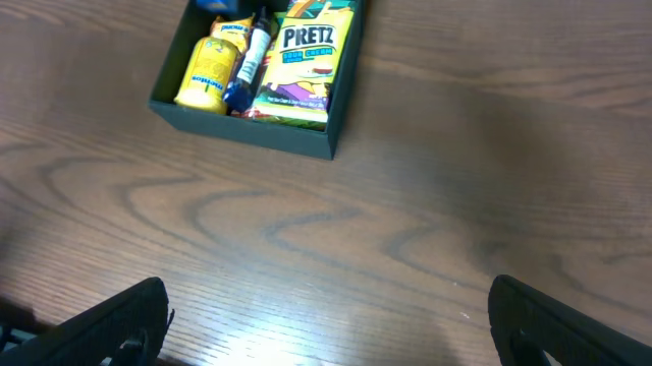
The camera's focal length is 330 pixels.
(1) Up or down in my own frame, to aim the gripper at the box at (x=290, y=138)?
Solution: down
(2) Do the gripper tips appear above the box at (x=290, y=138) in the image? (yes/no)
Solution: no
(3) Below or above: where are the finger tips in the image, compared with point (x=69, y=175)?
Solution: below
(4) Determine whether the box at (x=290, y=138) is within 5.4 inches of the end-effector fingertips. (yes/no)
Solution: no
